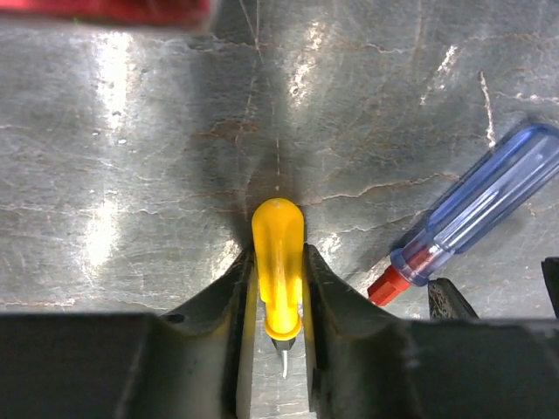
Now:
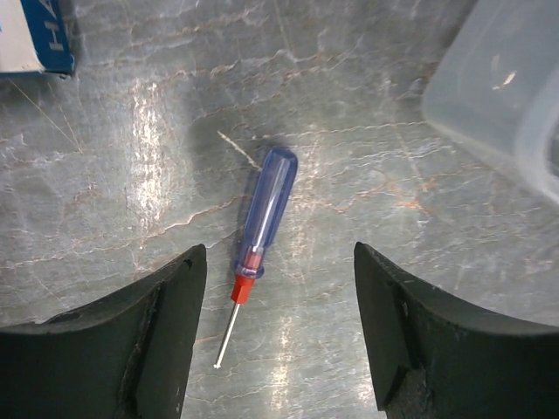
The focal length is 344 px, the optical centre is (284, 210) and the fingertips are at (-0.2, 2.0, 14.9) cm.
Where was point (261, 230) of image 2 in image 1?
[453, 228]
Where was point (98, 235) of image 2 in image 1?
[224, 190]
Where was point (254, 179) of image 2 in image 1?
[476, 155]
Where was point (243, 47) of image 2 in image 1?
out of view
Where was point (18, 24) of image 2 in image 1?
out of view
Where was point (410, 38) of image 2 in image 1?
out of view
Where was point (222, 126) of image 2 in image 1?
[492, 64]
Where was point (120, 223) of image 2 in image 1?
[264, 179]
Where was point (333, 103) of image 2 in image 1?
out of view
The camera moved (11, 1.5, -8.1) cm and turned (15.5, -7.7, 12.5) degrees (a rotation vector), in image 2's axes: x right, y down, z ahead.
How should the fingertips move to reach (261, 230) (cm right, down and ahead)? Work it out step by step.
Same point in image 1: (453, 228)
Lens distortion: small
With the camera's turn undone = (453, 228) rotated by (-15.5, 7.7, -12.5) degrees = (534, 282)
Parallax in x = 534 - 261 = 273 px
Pixels from centre = 534 - 284 = 250 px
Depth = (focal length * move right - pixels from centre * move ahead) / parallax = (344 * 11 - 250 * (-8.1)) / 273 = (3784 - (-2025)) / 273 = 5809 / 273 = 21.3 cm
Right of the camera = (x - centre x) * depth / focal length = (261 - 284) * 21.3 / 344 = -1.4 cm
Down from the camera = (y - centre y) * depth / focal length = (230 - 210) * 21.3 / 344 = 1.2 cm
From the fingertips = (right, down, depth) - fingertips = (-1.4, 1.2, 21.3) - (-0.2, 2.0, 14.9) = (-1.2, -0.8, 6.4) cm
Between the fingers? no
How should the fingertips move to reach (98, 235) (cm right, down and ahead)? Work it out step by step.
Same point in image 1: (224, 190)
Lens distortion: small
With the camera's turn undone = (224, 190) rotated by (-15.5, 7.7, -12.5) degrees = (277, 292)
Parallax in x = 277 - 98 = 179 px
Pixels from centre = 277 - 284 = -7 px
Depth = (focal length * move right - pixels from centre * move ahead) / parallax = (344 * 11 - (-7) * (-8.1)) / 179 = (3784 - 56.7) / 179 = 3727.3 / 179 = 20.8 cm
Right of the camera ≈ -11.4 cm
Down from the camera ≈ 1.5 cm
From the fingertips = (right, down, depth) - fingertips = (-11.4, 1.5, 20.8) - (-0.2, 2.0, 14.9) = (-11.2, -0.5, 5.9) cm
Between the fingers? no
